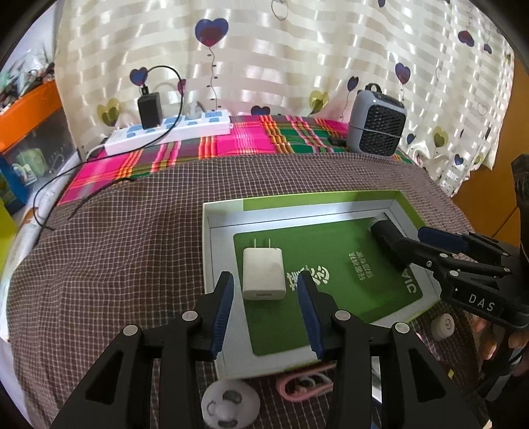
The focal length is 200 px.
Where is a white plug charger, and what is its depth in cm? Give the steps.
Location: (264, 275)
Endpoints: (264, 247), (264, 300)
Size in the image = 300 - 247 = 53 px
Real size ≈ 4.3 cm
Distance from the camera = focal length × real size / size in the image = 200 × 4.3 / 53 = 16.2 cm
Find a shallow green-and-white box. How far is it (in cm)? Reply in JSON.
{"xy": [298, 206], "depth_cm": 20.4}
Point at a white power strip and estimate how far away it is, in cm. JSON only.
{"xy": [190, 131], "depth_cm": 32.1}
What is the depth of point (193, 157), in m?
0.29
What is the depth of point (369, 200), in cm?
22.1
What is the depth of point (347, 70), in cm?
33.2
